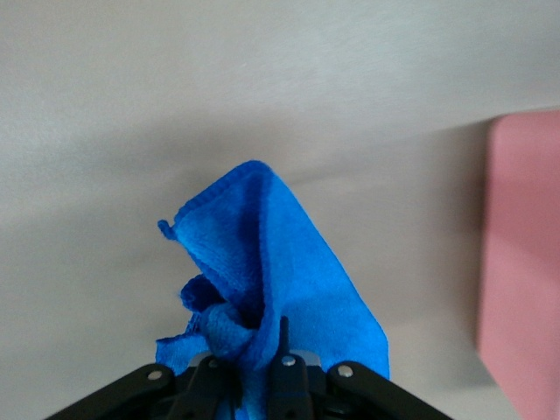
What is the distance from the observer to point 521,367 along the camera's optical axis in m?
0.241

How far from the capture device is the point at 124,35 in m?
0.221

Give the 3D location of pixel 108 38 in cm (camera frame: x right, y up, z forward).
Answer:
(-11.5, 11.4, 22.1)

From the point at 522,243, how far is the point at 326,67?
0.583 ft

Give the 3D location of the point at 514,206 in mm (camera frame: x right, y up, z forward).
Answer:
(159, 4, 229)

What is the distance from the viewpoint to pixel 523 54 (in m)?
0.232

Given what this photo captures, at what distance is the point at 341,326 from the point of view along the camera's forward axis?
6.20 inches

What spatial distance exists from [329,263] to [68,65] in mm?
216

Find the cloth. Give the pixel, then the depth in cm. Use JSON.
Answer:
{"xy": [272, 280], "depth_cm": 14.1}

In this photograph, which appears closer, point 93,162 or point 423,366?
point 93,162

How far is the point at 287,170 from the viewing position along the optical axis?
252 millimetres

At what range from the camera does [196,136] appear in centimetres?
24.2

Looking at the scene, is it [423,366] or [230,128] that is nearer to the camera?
[230,128]

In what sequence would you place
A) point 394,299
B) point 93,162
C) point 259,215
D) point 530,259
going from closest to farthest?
point 259,215
point 530,259
point 93,162
point 394,299

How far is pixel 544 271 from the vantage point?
0.679 ft

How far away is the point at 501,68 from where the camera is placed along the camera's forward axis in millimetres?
235

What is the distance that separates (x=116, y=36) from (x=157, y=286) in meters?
0.186

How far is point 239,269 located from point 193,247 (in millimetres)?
23
